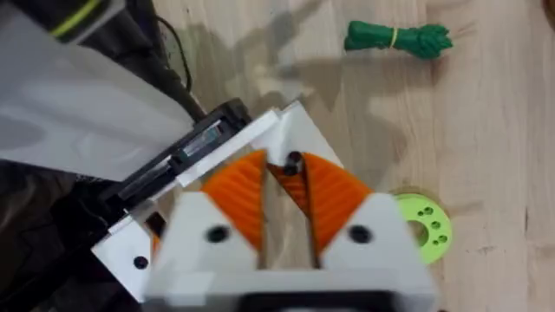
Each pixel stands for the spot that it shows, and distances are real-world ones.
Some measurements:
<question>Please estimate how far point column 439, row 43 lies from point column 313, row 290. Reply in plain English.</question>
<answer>Around 286 millimetres.</answer>
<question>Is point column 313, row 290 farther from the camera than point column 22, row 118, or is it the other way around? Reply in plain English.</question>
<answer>That's point column 22, row 118.</answer>
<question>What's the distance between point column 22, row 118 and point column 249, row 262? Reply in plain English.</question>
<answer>Roughly 100 millimetres in a straight line.</answer>
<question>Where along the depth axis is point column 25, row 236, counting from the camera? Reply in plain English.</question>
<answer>I'd say 1408 millimetres.</answer>
